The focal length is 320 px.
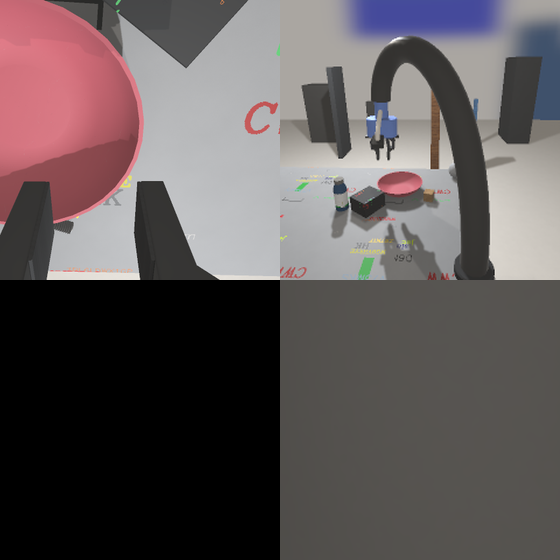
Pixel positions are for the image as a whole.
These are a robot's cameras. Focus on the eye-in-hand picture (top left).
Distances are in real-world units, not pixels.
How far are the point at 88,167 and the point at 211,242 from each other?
164mm

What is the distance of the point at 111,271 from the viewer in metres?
0.345

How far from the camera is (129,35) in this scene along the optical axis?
0.221 meters

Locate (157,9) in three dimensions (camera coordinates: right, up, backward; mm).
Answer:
(8, 66, -165)

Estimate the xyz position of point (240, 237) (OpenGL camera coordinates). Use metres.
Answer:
(0.099, -0.098, -0.340)

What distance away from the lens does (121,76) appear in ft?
0.663

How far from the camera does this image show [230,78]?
249mm

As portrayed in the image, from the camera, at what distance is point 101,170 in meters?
0.247

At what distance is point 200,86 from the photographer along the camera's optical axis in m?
0.248

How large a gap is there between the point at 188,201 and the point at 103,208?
7.9 cm

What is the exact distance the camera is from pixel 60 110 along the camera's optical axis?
0.778 ft

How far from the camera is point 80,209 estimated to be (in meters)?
0.245

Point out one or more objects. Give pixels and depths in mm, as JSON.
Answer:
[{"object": "bowl", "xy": [9, 105], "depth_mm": 229}]

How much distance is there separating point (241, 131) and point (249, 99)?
0.028m
